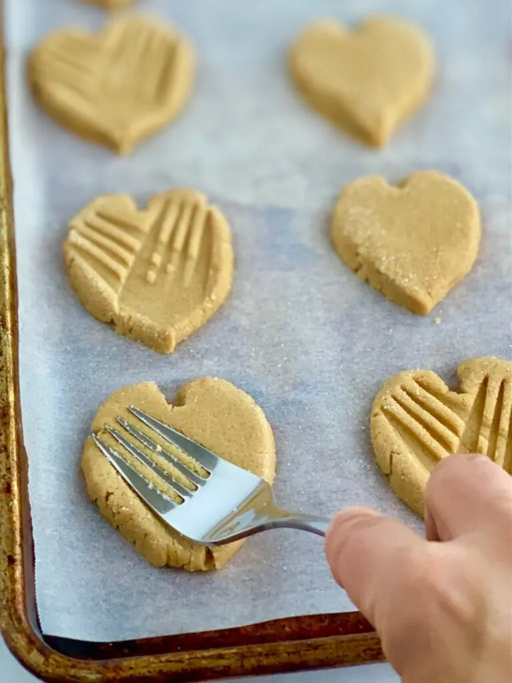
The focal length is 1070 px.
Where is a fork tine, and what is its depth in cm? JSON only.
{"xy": [179, 440], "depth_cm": 36.6}
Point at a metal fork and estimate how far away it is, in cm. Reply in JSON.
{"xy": [209, 494], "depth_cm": 35.2}
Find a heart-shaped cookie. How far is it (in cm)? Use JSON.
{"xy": [198, 423], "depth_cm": 37.3}
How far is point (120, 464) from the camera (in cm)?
36.4
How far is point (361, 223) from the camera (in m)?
0.423
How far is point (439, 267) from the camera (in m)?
0.408
